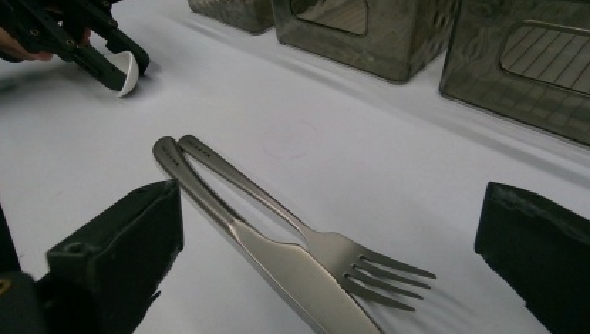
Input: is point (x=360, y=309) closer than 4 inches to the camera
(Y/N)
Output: N
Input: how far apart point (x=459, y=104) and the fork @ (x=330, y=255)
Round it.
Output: I'd say 6 inches.
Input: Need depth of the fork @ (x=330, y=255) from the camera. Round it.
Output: Its depth is about 6 inches.
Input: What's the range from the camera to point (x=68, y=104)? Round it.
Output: 12 inches.
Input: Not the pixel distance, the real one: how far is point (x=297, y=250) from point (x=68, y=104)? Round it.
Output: About 11 inches, straight-line.
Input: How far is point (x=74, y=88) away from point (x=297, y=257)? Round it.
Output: approx 12 inches
